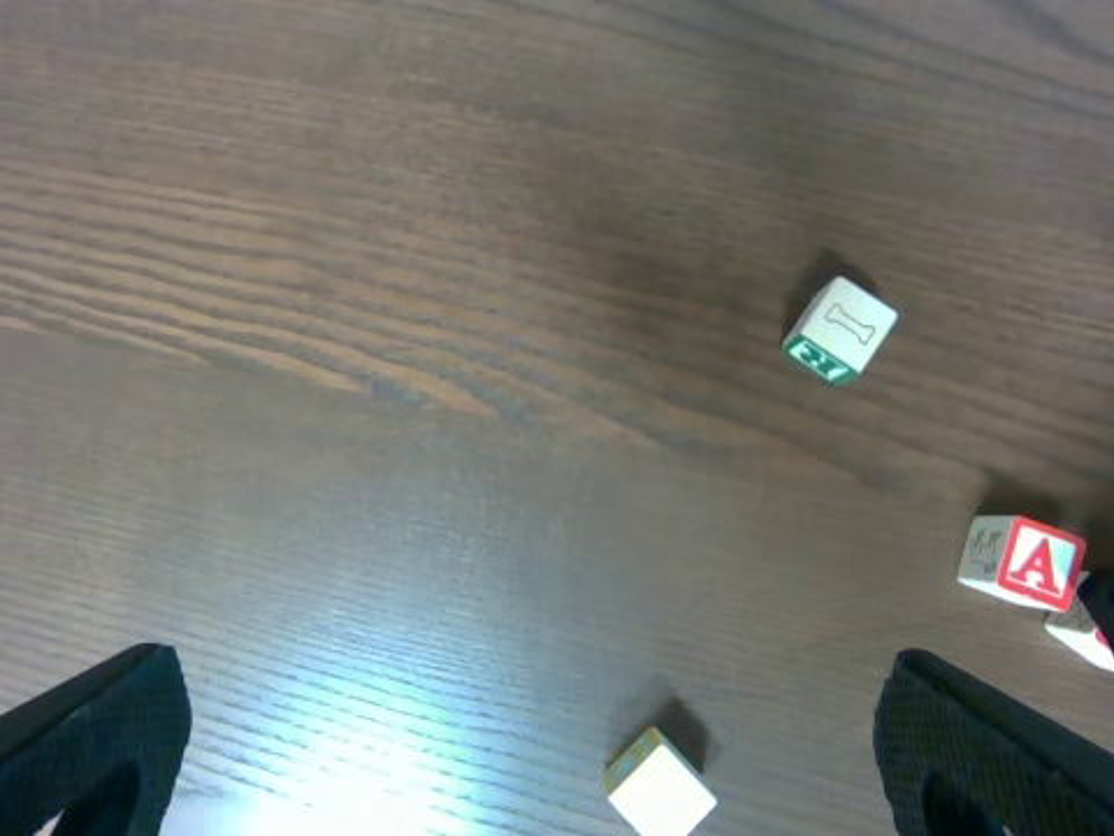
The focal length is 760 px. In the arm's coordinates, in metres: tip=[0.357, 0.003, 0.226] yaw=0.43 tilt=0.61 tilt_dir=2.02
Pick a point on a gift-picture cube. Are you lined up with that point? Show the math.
Gift-picture cube: pixel (1022, 556)
Spot straight below the gripper: (528, 582)
Offset right in the picture ≈ 0.193 m
Offset up in the picture ≈ 0.014 m
Picture right, in the arm's axes = (cos(yaw), sin(yaw)) = (cos(0.43), sin(0.43)) = (0.909, 0.417)
Picture up, in the arm's axes = (-sin(yaw), cos(yaw)) = (-0.417, 0.909)
Move = offset right · picture right + offset up · picture up = 0.193 · (0.909, 0.417) + 0.014 · (-0.417, 0.909) = (0.170, 0.093) m
Target = tip + move = (0.357, 0.003) + (0.170, 0.093) = (0.527, 0.096) m
Distance to move = √(0.170² + 0.093²) = 0.194 m
Lined up (within 0.02 m)? 0.194 ≥ 0.02, so no
